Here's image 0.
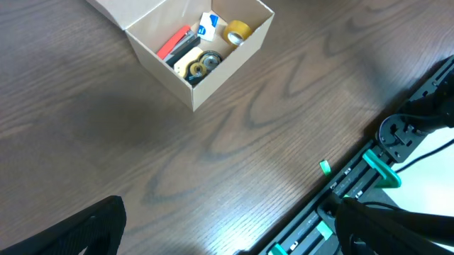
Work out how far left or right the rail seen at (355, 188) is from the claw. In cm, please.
From here, 22 centimeters to the right.
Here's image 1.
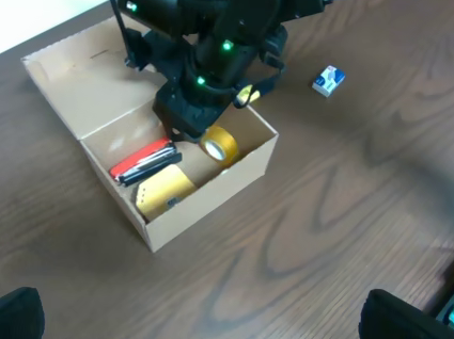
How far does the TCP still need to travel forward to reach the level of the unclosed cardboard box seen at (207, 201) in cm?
That'd be 30 centimeters.
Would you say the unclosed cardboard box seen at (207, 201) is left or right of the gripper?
I'm going with right.
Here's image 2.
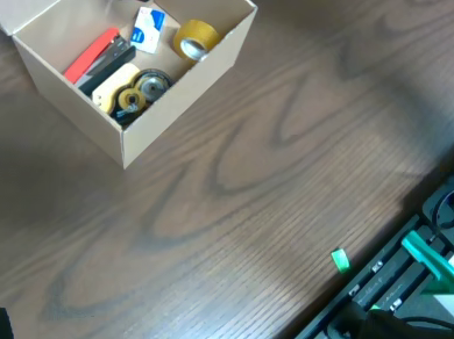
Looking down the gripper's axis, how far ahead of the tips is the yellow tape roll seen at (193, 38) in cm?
That'd be 37 centimeters.
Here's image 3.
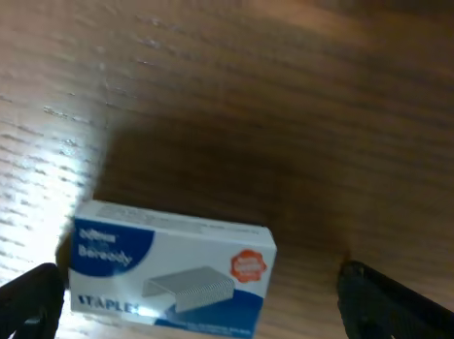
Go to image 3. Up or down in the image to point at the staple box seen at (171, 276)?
Shift up.
